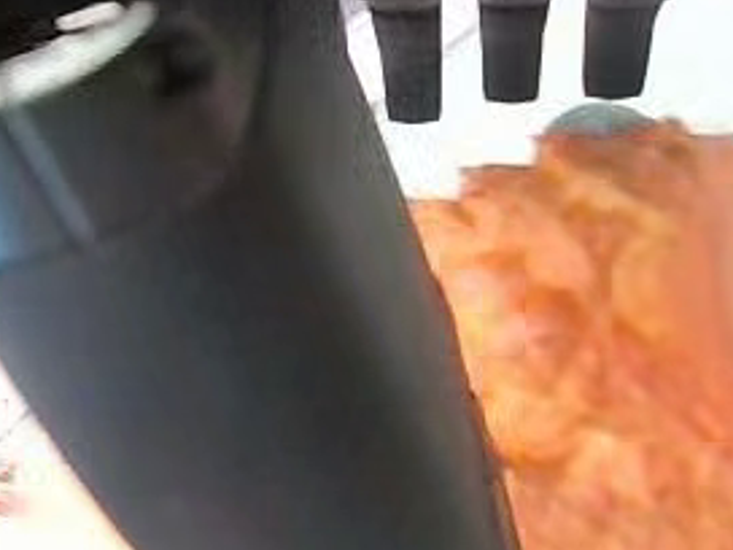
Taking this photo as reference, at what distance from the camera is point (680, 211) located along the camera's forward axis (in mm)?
112

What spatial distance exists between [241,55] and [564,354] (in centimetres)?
7.0

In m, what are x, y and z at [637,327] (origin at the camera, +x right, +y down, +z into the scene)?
(0.037, 0.007, 0.108)

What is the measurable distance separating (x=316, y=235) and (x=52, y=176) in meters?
0.017

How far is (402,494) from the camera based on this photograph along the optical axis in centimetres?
6.8

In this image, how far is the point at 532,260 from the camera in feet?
0.349

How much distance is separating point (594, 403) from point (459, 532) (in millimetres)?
41

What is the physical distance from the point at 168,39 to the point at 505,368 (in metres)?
0.072

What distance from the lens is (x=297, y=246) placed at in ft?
0.178

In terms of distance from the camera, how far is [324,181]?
0.181 feet

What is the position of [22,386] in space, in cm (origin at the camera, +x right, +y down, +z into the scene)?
(-2.1, 0.7, 5.5)

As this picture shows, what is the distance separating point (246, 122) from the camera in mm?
50

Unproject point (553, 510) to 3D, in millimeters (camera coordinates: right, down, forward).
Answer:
(26, 32, 114)

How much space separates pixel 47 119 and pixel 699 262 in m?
0.093

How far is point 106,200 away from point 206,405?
0.016 meters

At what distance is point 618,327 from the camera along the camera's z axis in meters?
0.108

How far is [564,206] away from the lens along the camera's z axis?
10.8cm

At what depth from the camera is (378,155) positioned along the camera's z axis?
0.203 feet
